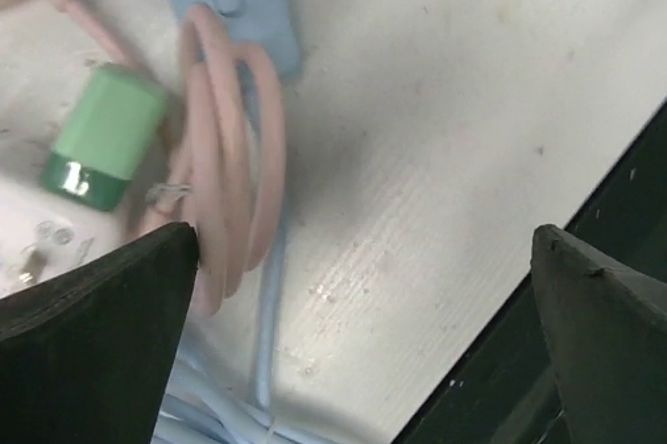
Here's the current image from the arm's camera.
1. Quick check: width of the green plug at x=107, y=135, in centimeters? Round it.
3cm
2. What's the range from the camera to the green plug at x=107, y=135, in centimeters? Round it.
19cm
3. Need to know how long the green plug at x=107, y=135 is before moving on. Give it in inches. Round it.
2in
